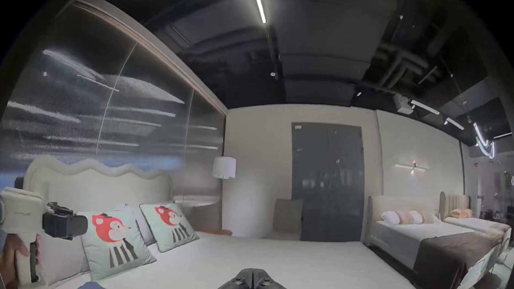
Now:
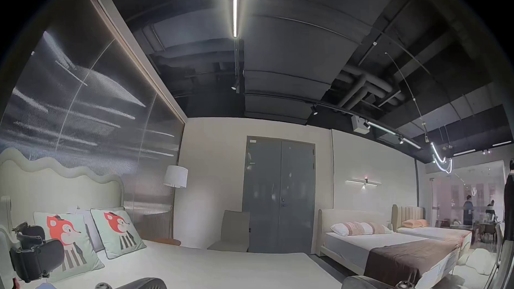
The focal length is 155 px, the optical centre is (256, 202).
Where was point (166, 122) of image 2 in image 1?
[207, 116]
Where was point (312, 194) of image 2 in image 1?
[362, 180]
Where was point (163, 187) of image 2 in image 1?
[212, 178]
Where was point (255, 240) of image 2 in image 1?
[307, 229]
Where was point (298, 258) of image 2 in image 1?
[354, 247]
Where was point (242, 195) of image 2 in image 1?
[291, 183]
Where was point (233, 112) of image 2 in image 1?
[273, 99]
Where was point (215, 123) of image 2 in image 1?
[257, 112]
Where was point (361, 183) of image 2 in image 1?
[410, 167]
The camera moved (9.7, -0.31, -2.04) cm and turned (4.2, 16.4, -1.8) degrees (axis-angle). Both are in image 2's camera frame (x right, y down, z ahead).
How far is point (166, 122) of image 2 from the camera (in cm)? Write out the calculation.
Same point in image 1: (207, 116)
Lens distortion: too large to triangulate
Depth ≈ 218.0 cm
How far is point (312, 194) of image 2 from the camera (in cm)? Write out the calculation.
Same point in image 1: (362, 180)
Lens distortion: too large to triangulate
Depth ≈ 302.8 cm
